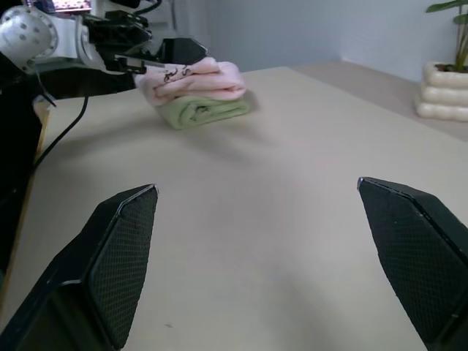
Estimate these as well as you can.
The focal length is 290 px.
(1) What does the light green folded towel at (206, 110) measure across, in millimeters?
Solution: About 48mm across.
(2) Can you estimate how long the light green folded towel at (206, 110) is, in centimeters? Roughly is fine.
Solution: Looks like 16cm.
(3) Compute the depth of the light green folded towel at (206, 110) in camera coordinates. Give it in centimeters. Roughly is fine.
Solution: Around 50cm.
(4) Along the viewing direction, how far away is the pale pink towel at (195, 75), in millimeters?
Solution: I'd estimate 481mm.
